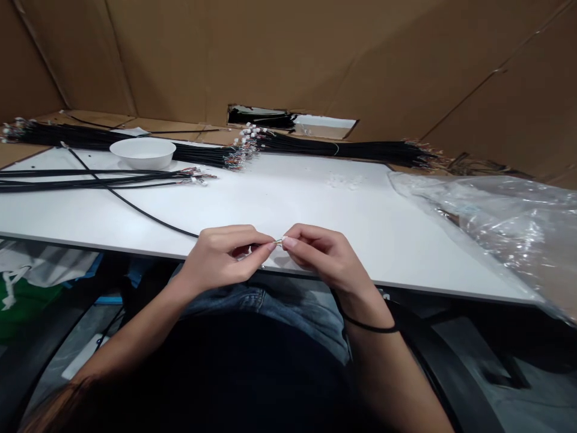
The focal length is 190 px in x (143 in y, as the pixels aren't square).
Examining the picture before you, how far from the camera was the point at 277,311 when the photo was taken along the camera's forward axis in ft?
1.072

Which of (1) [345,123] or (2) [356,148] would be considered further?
(1) [345,123]

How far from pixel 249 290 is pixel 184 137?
1.718ft

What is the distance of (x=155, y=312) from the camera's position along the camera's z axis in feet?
0.553

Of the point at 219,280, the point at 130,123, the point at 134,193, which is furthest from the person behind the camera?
the point at 130,123

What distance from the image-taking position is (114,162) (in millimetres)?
303

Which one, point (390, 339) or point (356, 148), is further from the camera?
point (356, 148)

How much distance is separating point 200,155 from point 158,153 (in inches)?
3.63

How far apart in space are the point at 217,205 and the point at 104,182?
0.197m

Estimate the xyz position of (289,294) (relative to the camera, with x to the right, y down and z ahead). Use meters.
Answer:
(-0.002, 0.184, 0.357)

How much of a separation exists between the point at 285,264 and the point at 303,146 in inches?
17.18

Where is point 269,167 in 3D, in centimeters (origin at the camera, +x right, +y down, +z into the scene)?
(-4.5, -15.0, 45.0)

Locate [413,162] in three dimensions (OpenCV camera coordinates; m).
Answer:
(0.324, -0.195, 0.644)

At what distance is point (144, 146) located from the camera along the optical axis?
0.291 meters

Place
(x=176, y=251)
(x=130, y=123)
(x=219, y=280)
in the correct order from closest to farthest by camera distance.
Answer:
(x=219, y=280) → (x=176, y=251) → (x=130, y=123)

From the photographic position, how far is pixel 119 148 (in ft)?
0.876

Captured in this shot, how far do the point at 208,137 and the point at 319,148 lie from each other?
30.9cm

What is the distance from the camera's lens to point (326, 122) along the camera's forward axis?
1.008 meters

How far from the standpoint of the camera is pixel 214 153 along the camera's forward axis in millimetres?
386

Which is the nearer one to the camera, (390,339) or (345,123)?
(390,339)

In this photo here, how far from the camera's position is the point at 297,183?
0.423 meters

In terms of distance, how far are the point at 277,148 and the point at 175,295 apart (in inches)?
19.66

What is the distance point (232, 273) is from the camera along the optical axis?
17.3 centimetres
